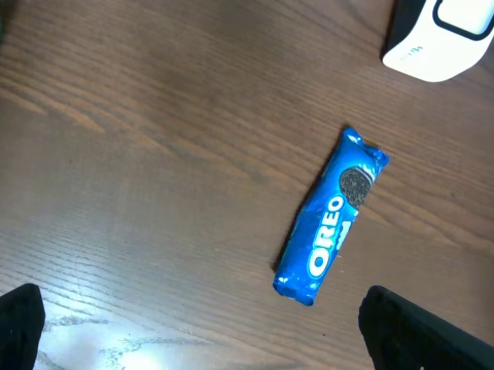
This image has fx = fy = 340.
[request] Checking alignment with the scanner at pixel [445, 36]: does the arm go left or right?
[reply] Right.
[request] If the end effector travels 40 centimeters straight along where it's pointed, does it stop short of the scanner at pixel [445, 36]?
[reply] Nope.
